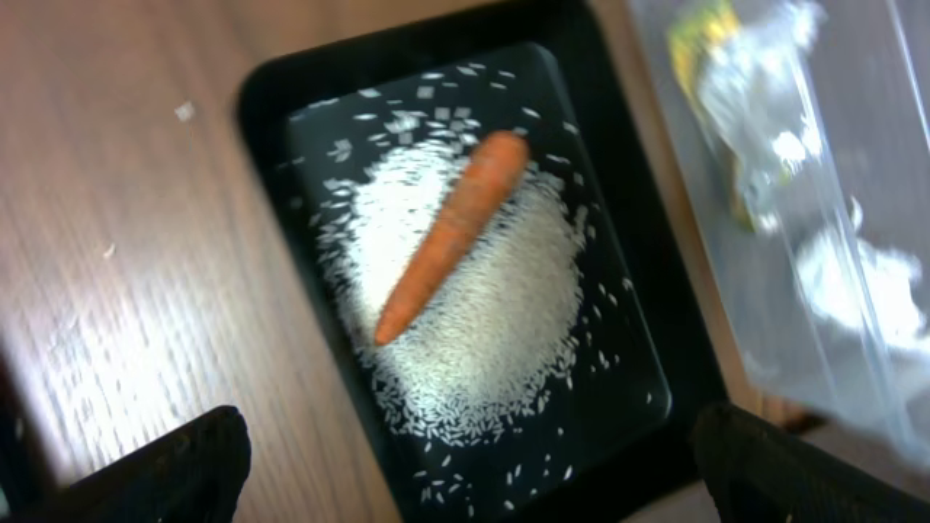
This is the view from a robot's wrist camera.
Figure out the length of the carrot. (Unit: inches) 5
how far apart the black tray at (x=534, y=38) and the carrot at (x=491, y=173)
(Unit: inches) 4
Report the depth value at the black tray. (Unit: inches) 11
